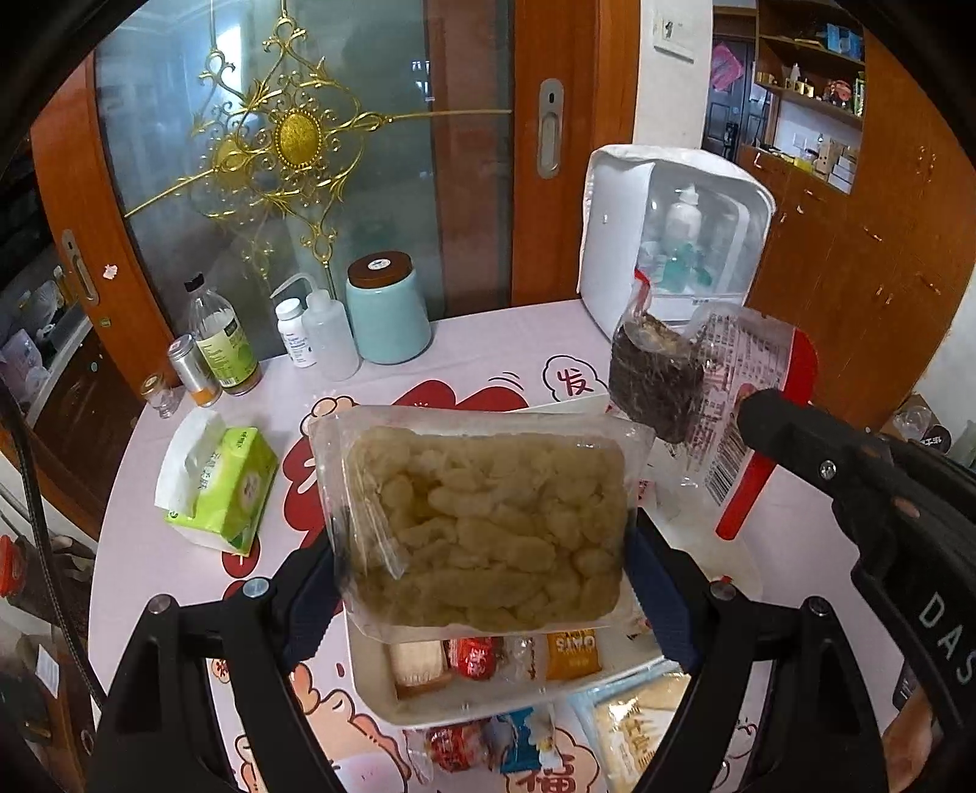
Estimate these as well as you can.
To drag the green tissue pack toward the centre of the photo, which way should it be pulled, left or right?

right

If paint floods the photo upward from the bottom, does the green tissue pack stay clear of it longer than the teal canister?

no

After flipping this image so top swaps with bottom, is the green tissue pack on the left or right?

left

